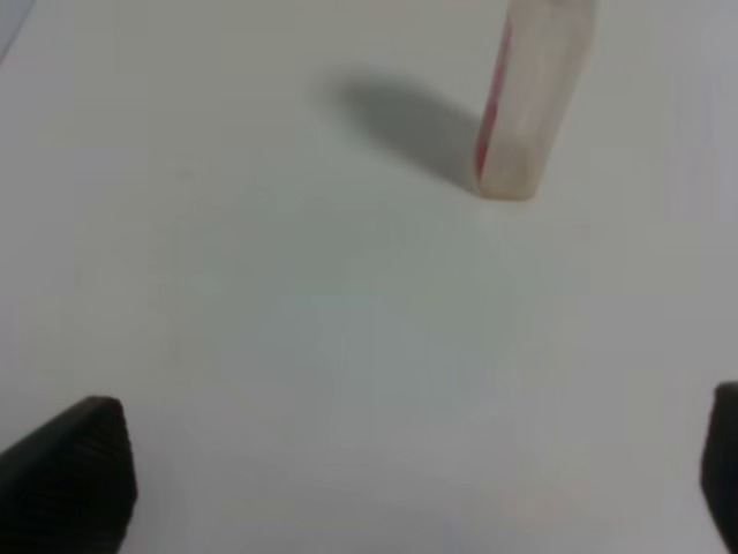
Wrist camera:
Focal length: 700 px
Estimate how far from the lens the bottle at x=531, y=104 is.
Approximately 371 mm.
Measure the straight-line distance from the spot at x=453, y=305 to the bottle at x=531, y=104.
Approximately 115 mm.
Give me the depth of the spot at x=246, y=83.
Approximately 497 mm.
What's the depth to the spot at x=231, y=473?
Approximately 322 mm.
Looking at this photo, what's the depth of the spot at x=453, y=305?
Approximately 390 mm.
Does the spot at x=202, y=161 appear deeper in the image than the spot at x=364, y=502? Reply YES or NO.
YES.
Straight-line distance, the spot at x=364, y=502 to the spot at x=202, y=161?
Approximately 242 mm.
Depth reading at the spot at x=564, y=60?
Approximately 347 mm.
